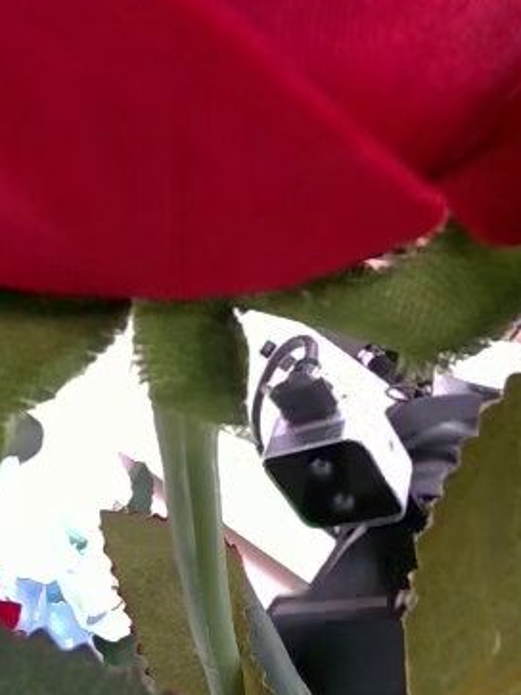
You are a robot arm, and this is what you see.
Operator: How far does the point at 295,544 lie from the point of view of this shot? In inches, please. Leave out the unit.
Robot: 24.4
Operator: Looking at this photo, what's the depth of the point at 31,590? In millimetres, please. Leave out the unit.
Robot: 434
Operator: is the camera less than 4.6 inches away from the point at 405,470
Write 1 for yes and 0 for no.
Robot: 0
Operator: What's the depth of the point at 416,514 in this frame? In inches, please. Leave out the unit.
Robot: 11.2
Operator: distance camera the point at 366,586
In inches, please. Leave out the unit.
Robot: 10.7
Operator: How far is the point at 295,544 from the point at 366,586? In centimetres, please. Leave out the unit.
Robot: 35.9
